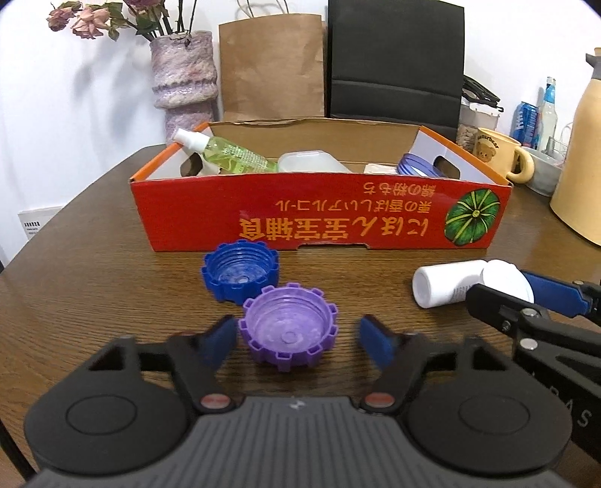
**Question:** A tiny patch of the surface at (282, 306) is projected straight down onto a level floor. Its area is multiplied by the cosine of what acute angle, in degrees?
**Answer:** 16°

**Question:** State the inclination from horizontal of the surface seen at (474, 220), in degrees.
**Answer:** 88°

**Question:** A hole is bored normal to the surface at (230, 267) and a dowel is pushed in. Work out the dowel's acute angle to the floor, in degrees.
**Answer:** 73°

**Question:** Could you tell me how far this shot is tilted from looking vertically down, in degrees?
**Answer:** 55°

